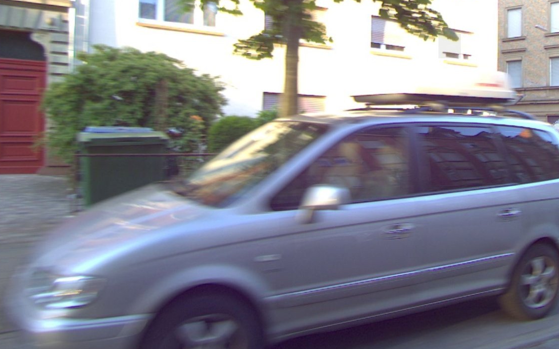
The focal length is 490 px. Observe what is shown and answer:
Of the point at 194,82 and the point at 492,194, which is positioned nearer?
the point at 492,194

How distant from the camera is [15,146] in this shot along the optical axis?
1374 cm

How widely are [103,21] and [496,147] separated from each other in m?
12.5

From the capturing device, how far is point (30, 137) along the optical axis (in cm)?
1381

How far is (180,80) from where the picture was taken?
36.1ft

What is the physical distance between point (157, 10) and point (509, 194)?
12.8 m

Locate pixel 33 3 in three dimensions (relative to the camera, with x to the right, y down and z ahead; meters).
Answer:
(-6.13, -4.19, 13.19)

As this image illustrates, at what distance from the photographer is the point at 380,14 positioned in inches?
251

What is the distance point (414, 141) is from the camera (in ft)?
11.8

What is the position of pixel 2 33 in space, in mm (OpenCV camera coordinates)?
(-7780, -3920, 15117)

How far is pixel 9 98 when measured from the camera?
13.6 meters

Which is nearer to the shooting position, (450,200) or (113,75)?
(450,200)

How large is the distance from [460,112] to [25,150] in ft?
41.5

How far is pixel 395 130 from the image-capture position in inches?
144

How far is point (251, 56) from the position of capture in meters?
7.70

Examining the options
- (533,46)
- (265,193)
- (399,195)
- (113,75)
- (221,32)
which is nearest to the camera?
(265,193)

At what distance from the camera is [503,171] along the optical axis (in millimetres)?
4156

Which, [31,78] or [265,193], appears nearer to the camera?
[265,193]

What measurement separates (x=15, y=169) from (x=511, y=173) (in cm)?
1307

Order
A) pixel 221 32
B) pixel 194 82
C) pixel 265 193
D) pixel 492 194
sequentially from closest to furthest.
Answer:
pixel 265 193 → pixel 492 194 → pixel 194 82 → pixel 221 32

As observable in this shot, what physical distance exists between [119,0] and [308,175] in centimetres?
1254

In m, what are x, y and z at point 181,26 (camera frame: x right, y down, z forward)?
(-2.79, -4.14, 14.54)

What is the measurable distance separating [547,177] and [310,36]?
4.29m
